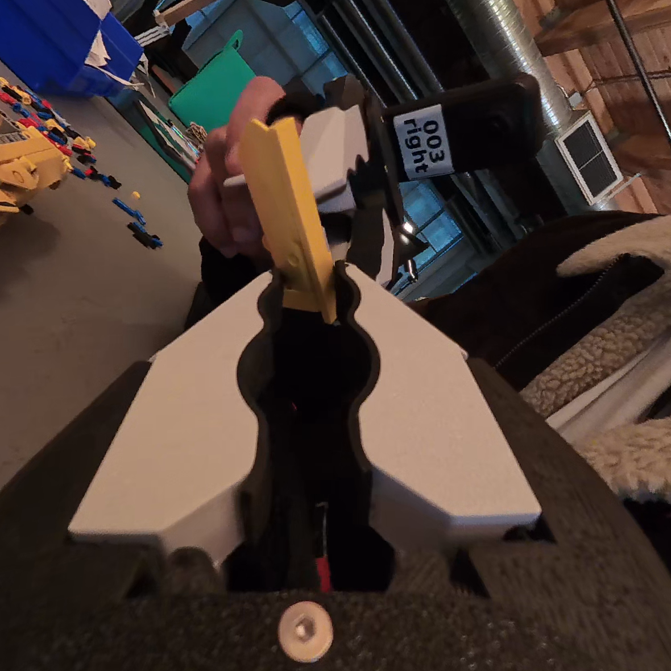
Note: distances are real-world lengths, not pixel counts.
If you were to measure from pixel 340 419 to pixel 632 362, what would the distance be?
7.72 inches

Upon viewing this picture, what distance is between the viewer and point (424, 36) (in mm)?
4817

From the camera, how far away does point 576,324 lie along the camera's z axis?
0.313 meters

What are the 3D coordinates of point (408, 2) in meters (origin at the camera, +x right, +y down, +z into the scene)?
(0.756, -3.517, 4.664)

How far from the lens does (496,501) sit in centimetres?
7.0

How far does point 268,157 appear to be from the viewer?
122 mm

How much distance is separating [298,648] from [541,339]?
0.305 meters

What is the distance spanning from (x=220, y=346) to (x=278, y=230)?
0.052 m

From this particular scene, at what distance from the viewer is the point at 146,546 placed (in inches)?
2.48

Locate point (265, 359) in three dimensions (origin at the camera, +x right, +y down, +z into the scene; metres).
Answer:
(-0.016, 0.005, 0.103)

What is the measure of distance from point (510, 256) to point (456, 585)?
1.289ft

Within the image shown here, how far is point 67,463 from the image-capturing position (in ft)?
0.236

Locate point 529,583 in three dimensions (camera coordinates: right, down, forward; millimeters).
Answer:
(24, 31, 61)

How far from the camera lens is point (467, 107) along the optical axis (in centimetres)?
24.3

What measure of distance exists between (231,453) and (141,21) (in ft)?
11.607

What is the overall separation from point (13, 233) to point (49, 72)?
0.293 meters

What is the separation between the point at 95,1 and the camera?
452 millimetres

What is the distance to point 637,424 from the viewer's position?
0.796 ft
